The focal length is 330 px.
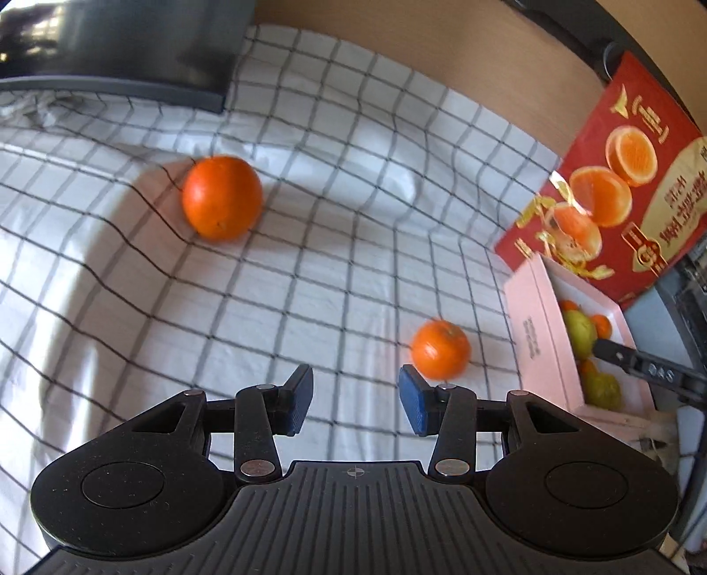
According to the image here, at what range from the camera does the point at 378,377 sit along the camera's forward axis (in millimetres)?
246

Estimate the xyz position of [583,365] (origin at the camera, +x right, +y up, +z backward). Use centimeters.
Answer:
(26.9, -8.5, -31.2)

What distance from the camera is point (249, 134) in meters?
0.319

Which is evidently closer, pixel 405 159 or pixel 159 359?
pixel 159 359

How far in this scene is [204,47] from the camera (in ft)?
0.644

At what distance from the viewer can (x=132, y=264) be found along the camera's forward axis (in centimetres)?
20.5

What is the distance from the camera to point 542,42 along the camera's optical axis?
26.2 cm

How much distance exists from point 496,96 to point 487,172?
108mm

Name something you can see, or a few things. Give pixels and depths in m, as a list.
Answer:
- checked cloth [309,288]: 0.276 m
- small orange [440,350]: 0.240 m
- larger orange [222,198]: 0.227 m

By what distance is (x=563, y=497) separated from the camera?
0.147 feet

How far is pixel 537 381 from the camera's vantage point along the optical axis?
0.275m

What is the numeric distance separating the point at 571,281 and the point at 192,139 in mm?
488

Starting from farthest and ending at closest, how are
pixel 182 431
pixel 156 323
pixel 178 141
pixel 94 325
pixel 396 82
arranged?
pixel 396 82, pixel 178 141, pixel 156 323, pixel 94 325, pixel 182 431

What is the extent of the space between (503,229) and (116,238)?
1.479 feet

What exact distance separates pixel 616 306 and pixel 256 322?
0.479 m

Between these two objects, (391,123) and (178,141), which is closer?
(178,141)

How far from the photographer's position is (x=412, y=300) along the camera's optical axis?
1.025 ft

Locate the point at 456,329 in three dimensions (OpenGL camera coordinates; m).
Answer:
(0.082, -0.030, -0.254)
